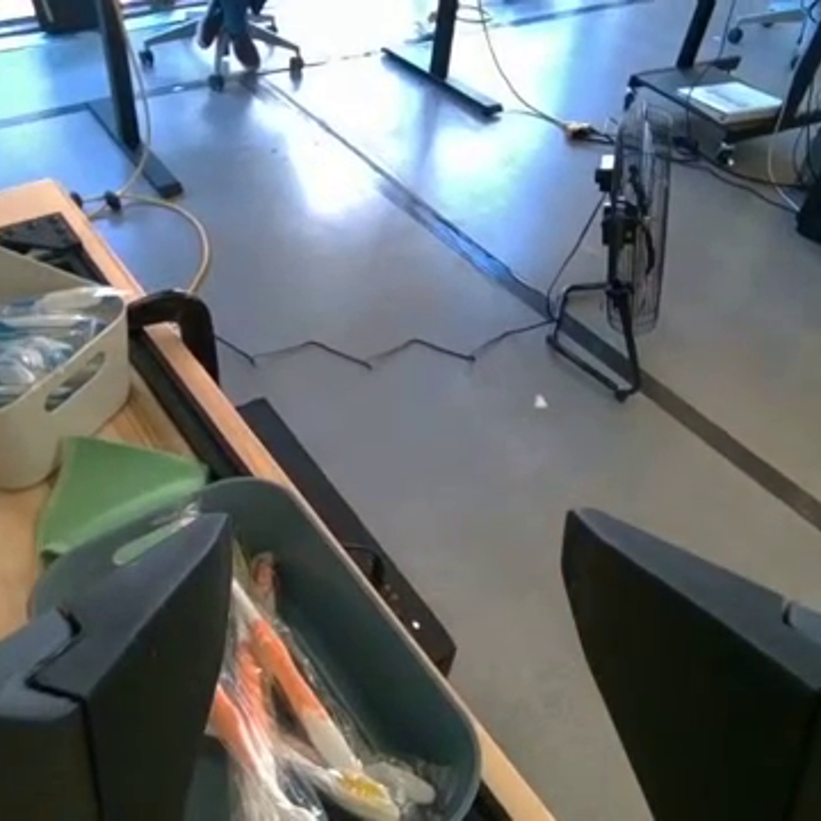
1. Sorting the image centre and the green cloth at (122,480) by x ascending, which comes first, the object or the centre?
the object
2. To centre the green cloth at (122,480) in the photo, should the green cloth at (122,480) be slid left or right, as seen from the camera?
right
